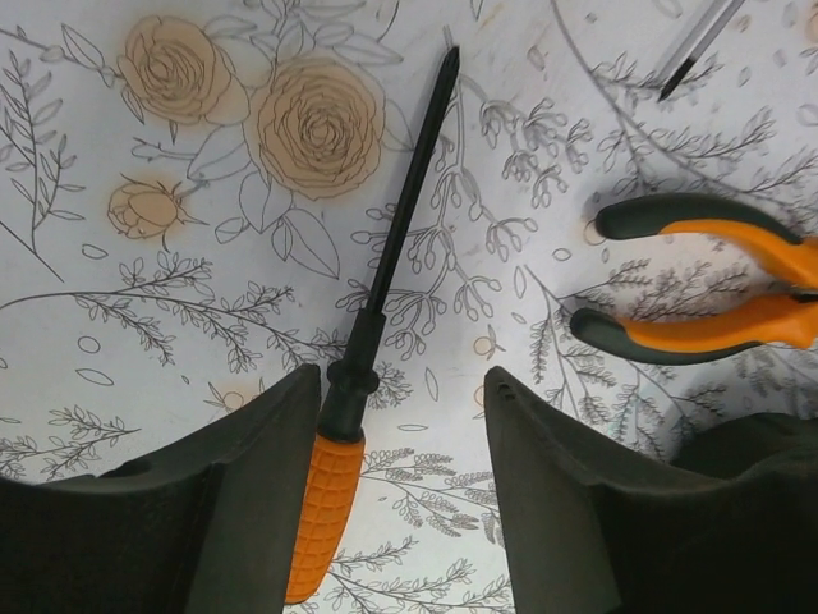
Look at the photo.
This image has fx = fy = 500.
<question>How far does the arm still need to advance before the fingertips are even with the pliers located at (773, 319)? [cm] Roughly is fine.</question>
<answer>3</answer>
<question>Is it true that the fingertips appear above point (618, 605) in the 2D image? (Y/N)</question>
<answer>Y</answer>
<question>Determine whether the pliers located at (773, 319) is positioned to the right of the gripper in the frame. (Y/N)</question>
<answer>Y</answer>
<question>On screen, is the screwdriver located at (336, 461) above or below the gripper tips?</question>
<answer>below</answer>
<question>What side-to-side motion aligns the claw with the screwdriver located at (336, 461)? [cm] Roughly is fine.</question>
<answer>left 2</answer>
